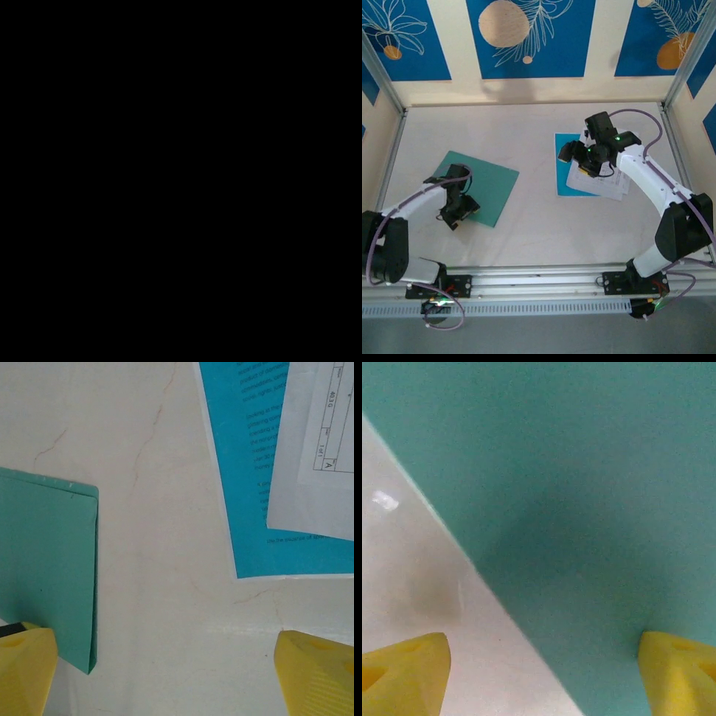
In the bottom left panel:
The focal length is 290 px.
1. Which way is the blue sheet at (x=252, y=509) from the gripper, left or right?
right
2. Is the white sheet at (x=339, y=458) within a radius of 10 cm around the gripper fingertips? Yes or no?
no
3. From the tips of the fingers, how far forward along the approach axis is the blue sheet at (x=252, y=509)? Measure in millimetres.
146
